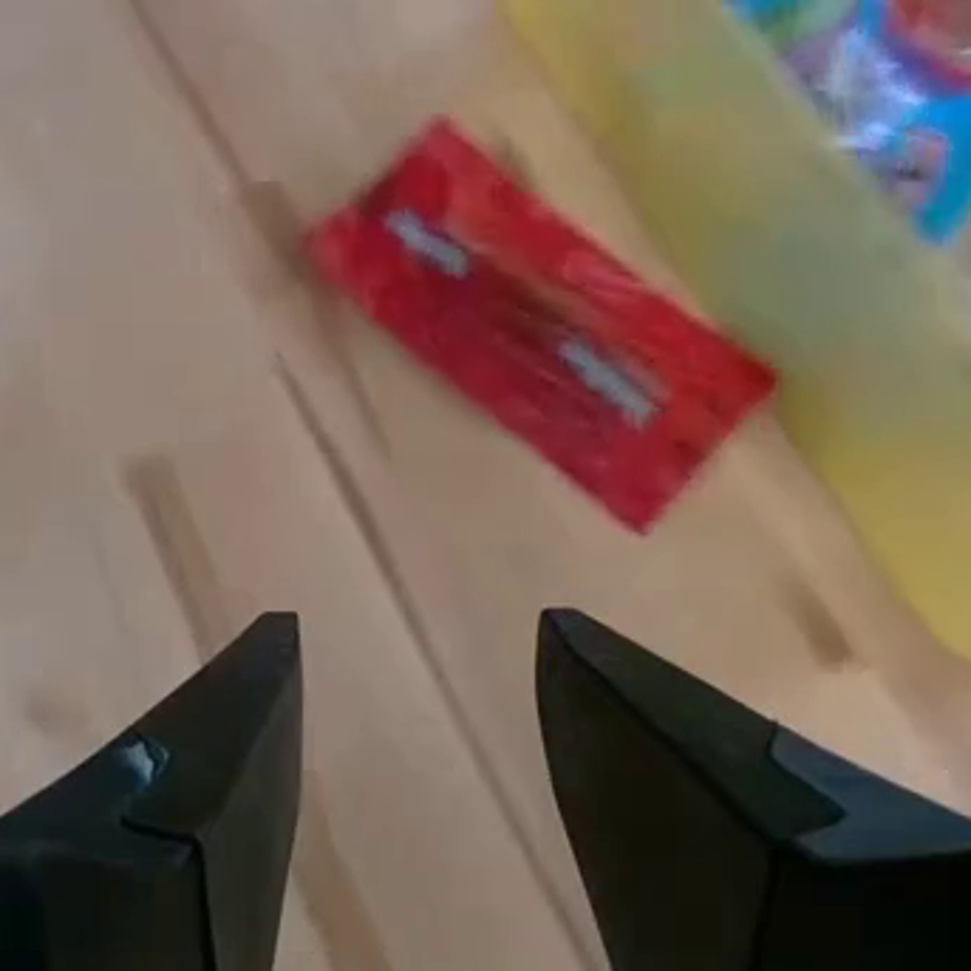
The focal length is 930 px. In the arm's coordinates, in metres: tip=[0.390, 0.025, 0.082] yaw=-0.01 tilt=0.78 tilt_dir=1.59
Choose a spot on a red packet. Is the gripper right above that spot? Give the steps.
Red packet: pixel (601, 372)
Spot straight below the gripper: (419, 770)
Error right in the picture ≈ 0.046 m
Error up in the picture ≈ 0.090 m
Picture right, in the arm's axes = (cos(yaw), sin(yaw)) = (cos(-0.01), sin(-0.01)) = (1.000, -0.010)
Picture up, in the arm's axes = (-sin(yaw), cos(yaw)) = (0.010, 1.000)
Move = error right × picture right + error up × picture up = 0.046 × (1.000, -0.010) + 0.090 × (0.010, 1.000) = (0.047, 0.090) m
Target = tip + move = (0.390, 0.025) + (0.047, 0.090) = (0.437, 0.115) m
Distance to move = √(0.047² + 0.090²) = 0.102 m
Lined up (within 0.02 m)? 0.102 ≥ 0.02, so no
